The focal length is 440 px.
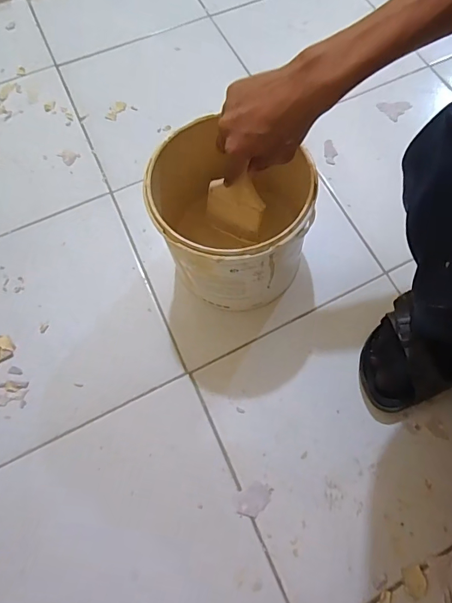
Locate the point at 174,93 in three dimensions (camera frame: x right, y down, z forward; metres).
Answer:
(-0.087, -0.367, 0.730)

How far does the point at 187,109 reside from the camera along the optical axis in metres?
0.721

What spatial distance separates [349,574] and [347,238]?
40.1 centimetres

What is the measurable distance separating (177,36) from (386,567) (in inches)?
34.06

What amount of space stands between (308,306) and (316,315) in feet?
0.053

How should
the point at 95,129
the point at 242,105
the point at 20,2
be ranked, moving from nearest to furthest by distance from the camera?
1. the point at 242,105
2. the point at 95,129
3. the point at 20,2

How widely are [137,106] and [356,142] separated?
14.80 inches

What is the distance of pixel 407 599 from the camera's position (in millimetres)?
496

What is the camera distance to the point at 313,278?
23.91 inches

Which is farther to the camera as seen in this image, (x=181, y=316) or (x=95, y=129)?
(x=95, y=129)

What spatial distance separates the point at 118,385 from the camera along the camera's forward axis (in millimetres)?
584

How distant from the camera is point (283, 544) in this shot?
1.712ft

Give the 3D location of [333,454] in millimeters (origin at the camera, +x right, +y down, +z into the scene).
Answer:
(131, 175, 541)

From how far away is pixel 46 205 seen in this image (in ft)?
2.193

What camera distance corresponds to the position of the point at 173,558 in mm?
528

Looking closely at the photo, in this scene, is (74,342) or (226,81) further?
(226,81)

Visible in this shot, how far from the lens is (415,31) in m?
0.321

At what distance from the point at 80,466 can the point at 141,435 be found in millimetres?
73

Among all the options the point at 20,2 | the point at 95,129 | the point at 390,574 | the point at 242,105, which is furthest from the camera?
the point at 20,2

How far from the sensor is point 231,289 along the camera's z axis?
1.750 ft

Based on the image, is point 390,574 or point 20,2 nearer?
point 390,574

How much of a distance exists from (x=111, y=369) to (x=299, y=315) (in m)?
0.252

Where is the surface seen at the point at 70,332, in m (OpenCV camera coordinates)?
(-0.201, 0.034, 0.608)
